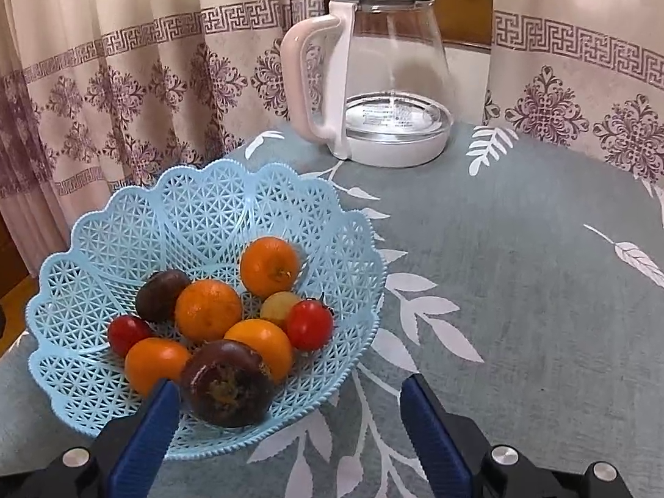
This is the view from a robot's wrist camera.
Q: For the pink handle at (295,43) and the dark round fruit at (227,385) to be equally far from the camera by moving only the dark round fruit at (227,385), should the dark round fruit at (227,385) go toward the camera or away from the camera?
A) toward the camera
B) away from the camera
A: B
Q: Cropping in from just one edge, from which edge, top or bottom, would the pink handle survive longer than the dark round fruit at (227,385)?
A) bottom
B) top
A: A
